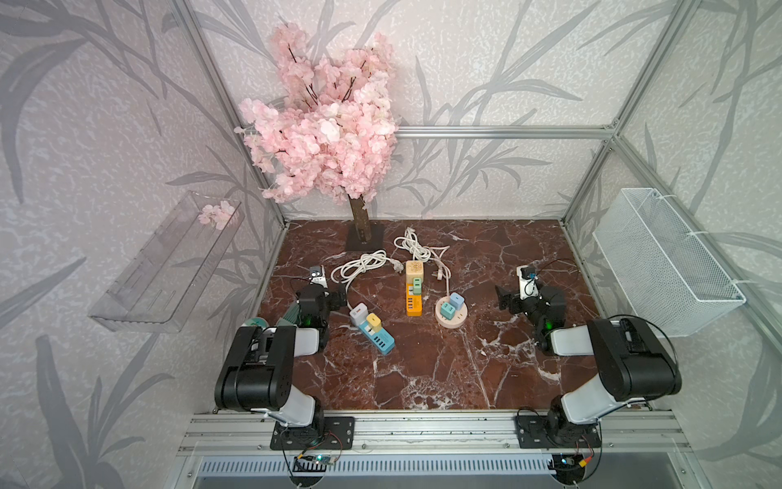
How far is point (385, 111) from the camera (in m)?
0.695
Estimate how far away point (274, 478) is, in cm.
69.8
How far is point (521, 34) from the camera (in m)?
0.777
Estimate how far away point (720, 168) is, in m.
0.666
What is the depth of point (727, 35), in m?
0.645
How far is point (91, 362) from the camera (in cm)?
53.9
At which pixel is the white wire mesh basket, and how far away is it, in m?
(678, 291), 0.617 m
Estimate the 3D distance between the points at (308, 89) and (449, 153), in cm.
48.6
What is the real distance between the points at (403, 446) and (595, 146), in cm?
109.5
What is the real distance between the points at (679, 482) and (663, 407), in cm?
17.1
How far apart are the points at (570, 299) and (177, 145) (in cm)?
121.0
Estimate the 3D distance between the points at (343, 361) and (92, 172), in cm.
68.3
